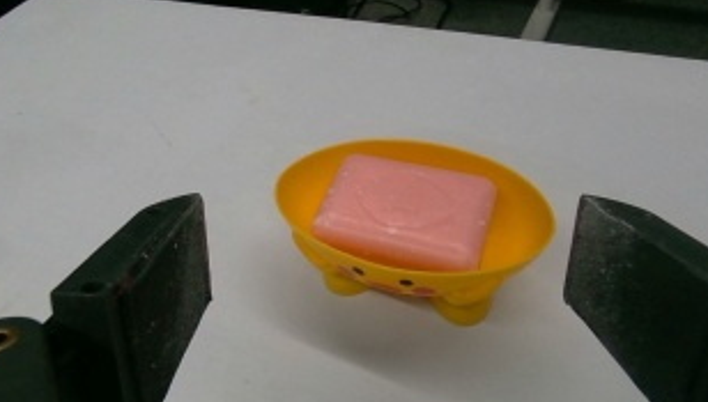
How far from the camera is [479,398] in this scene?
0.220m

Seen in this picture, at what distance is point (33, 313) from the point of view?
0.918ft

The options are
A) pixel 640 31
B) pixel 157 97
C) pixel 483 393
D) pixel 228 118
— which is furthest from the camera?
pixel 640 31

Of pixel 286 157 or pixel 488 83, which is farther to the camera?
pixel 488 83

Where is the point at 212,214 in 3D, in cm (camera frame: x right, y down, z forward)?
(-8.9, 0.9, 31.1)

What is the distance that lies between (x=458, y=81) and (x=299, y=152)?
0.423 ft

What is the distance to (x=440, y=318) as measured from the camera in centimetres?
24.7

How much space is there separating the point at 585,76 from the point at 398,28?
0.155 metres

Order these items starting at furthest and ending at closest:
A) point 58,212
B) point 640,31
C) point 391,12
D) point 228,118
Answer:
1. point 391,12
2. point 640,31
3. point 228,118
4. point 58,212

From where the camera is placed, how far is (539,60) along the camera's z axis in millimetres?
372

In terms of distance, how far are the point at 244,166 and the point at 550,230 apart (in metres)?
0.203

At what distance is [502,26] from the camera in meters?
1.619

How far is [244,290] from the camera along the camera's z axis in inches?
10.68

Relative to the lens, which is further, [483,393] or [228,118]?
[228,118]

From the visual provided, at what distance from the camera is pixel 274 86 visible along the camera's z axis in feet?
1.286

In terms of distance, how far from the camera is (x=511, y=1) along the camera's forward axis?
67.20 inches

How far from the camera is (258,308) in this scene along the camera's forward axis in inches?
10.37

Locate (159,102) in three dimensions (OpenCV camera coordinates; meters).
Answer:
(-0.156, -0.079, 0.398)

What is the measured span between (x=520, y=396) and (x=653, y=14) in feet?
5.750

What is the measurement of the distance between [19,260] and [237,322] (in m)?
0.158

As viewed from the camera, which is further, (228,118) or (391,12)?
(391,12)

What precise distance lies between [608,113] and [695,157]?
0.187ft

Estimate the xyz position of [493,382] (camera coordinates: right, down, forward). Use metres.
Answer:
(0.062, 0.082, 0.224)
